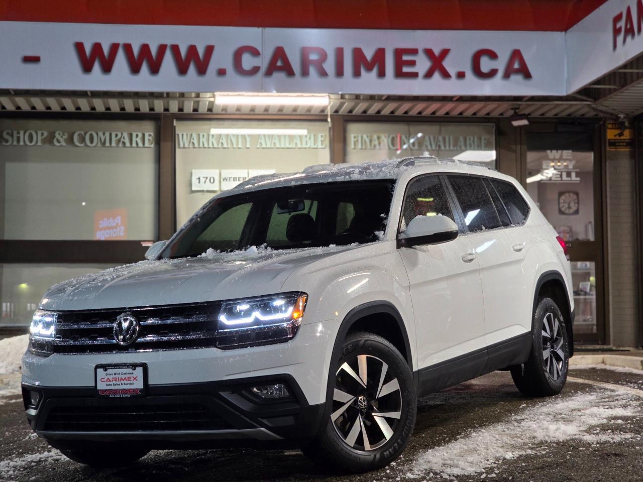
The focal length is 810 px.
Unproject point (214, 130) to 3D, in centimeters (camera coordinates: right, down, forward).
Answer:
(-157, -163, 1191)

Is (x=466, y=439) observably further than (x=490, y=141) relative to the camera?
No

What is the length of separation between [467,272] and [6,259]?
800 cm

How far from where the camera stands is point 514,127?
12.4 meters

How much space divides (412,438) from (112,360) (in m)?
2.25

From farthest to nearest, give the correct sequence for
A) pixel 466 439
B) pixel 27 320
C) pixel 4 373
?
1. pixel 27 320
2. pixel 4 373
3. pixel 466 439

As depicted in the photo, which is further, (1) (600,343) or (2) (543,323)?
(1) (600,343)

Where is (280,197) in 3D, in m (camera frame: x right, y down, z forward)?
(-0.29, -0.31, 5.82)

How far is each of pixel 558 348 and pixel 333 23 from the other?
5.35 m

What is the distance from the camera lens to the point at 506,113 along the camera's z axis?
12.1m

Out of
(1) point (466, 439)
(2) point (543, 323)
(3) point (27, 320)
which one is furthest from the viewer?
(3) point (27, 320)

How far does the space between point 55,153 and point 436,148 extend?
5.62 m

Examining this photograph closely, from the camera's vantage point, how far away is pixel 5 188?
11.6 metres

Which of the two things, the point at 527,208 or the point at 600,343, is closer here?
the point at 527,208

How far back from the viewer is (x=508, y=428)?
5.75 metres

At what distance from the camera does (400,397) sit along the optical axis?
15.5ft

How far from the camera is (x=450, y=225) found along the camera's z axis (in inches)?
200

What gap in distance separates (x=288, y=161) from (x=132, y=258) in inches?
106

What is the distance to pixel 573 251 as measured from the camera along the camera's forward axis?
12.4 meters

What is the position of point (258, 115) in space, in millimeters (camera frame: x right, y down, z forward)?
(-917, -1844, 11898)

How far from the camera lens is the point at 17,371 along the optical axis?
29.8 feet

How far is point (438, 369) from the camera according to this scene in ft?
17.3

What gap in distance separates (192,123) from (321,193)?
6.64m
